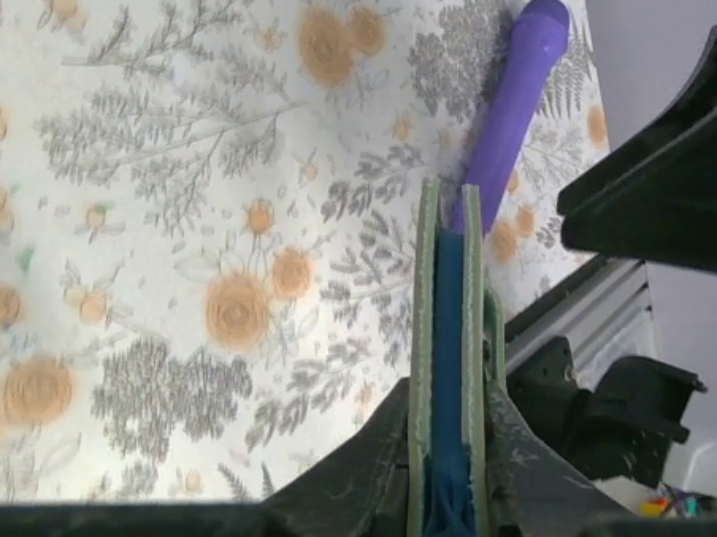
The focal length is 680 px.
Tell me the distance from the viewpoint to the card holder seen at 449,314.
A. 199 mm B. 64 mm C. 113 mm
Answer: C
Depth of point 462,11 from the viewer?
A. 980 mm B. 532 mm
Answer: B
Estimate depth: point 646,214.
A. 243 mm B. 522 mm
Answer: A
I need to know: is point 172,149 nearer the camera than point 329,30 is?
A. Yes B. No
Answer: A
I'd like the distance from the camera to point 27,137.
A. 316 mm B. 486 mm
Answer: A
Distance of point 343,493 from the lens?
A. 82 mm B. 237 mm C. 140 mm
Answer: A
